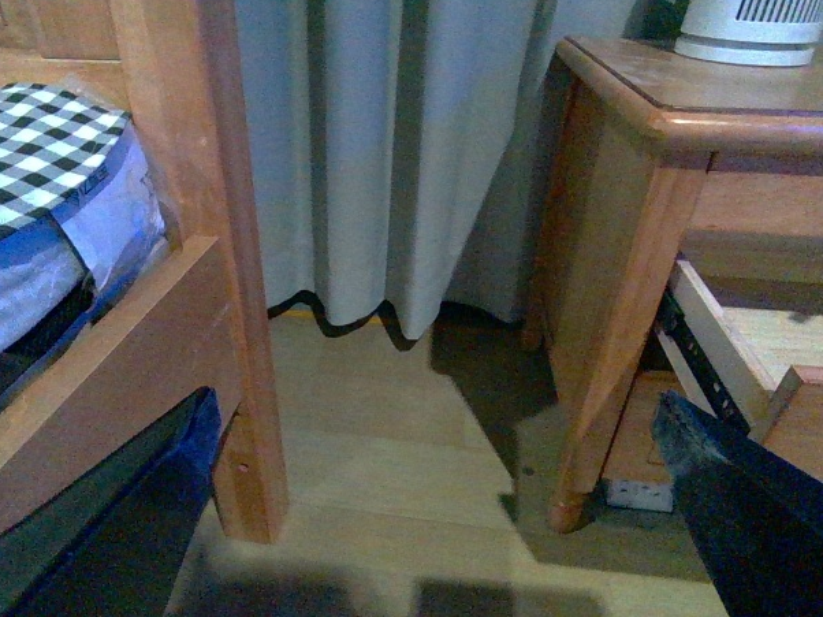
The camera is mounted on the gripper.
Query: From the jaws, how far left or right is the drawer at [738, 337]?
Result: Around 221mm right.
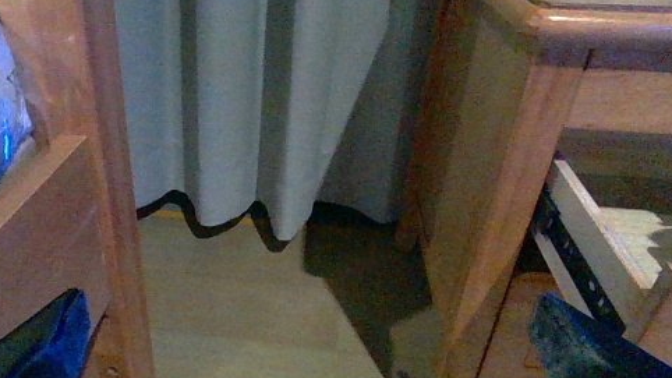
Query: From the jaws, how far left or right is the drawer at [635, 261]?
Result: Around 222mm right.
